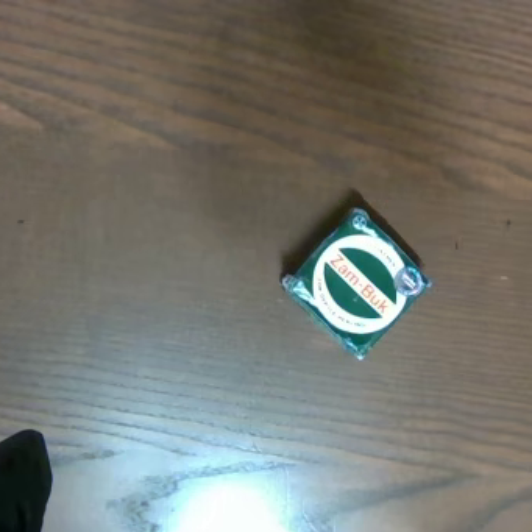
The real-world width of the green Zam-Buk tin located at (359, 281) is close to 2.5 inches.
